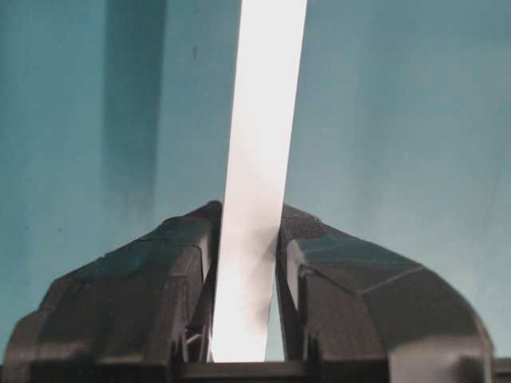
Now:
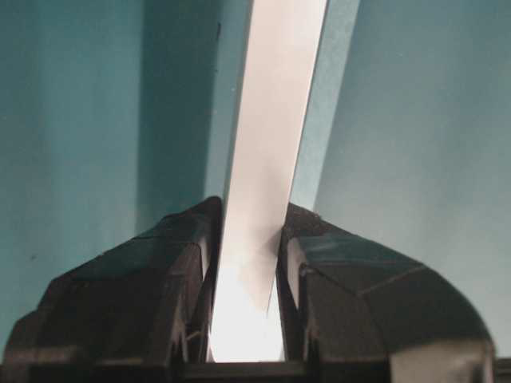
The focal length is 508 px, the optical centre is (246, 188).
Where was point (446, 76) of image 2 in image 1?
[359, 82]
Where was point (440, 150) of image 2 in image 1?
[362, 136]
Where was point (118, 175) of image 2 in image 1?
[131, 165]
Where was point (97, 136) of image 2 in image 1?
[117, 136]
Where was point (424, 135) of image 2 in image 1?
[349, 125]
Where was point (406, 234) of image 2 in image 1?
[346, 202]
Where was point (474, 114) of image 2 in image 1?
[382, 108]
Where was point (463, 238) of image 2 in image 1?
[390, 204]
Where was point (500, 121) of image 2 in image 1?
[401, 112]
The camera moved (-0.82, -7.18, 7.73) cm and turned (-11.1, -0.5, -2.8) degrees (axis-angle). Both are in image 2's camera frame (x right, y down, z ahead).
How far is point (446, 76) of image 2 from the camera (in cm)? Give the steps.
In image 1: (359, 82)
Lens distortion: small
Corrected for the turn = (359, 82) rotated by (11.1, 0.5, 2.8) degrees = (379, -20)
Shift in y = -20 - 76 = -96 px
Pixels from centre = -20 - 188 = -208 px
Depth = (focal length · move down - pixels from centre · move ahead) / shift = (508 · (-7.18) - (-208) · 7.73) / (-96) = (-3647.44 - (-1607.84)) / (-96) = -2039.6 / (-96) = 21.2 cm
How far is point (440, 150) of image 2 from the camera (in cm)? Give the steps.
In image 1: (362, 136)
Lens distortion: small
Corrected for the turn = (362, 136) rotated by (11.1, 0.5, 2.8) degrees = (376, 39)
Shift in y = 39 - 150 = -111 px
Pixels from centre = 39 - 188 = -149 px
Depth = (focal length · move down - pixels from centre · move ahead) / shift = (508 · (-7.18) - (-149) · 7.73) / (-111) = (-3647.44 - (-1151.77)) / (-111) = -2495.67 / (-111) = 22.5 cm
